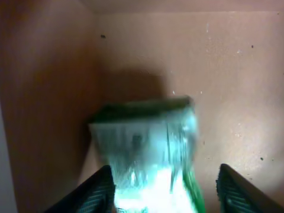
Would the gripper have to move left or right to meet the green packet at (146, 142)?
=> Left
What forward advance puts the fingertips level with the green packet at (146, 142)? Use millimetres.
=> About 12 millimetres
